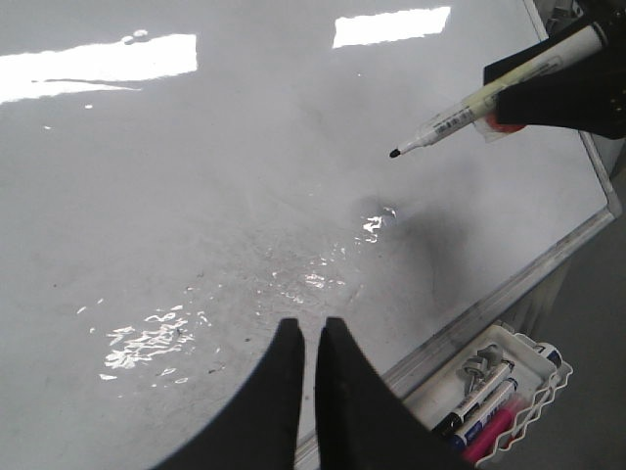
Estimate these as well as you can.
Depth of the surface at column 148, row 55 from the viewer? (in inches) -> about 10.8in
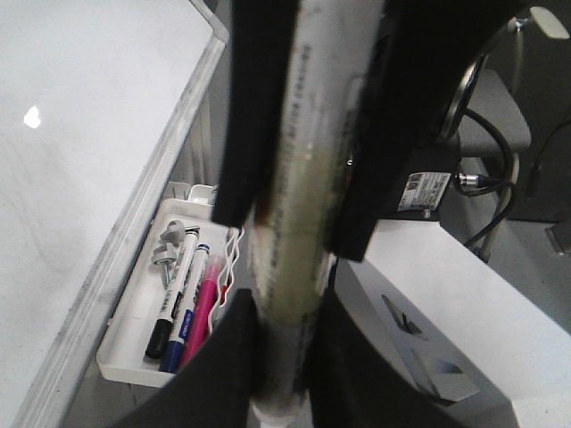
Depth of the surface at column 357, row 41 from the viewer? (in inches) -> about 3.1in
